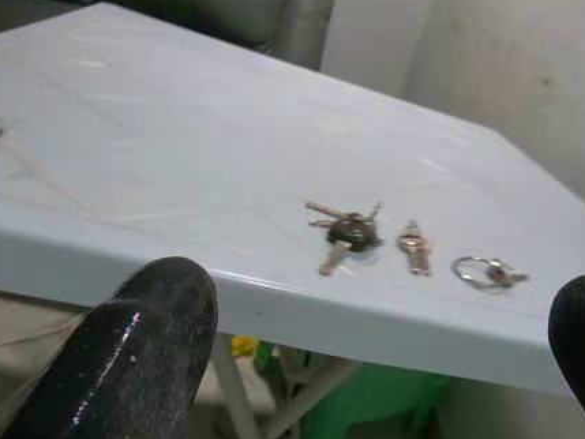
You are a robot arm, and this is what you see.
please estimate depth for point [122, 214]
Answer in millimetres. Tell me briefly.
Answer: Point [122, 214] lies at roughly 361mm from the camera.
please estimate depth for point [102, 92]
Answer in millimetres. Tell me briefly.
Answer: Point [102, 92] lies at roughly 575mm from the camera.
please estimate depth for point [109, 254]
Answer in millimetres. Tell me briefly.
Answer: Point [109, 254] lies at roughly 322mm from the camera.
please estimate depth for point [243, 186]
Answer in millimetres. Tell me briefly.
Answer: Point [243, 186] lies at roughly 458mm from the camera.
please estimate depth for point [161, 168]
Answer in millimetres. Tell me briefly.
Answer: Point [161, 168] lies at roughly 446mm from the camera.
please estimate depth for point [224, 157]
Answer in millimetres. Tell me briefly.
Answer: Point [224, 157] lies at roughly 504mm from the camera.
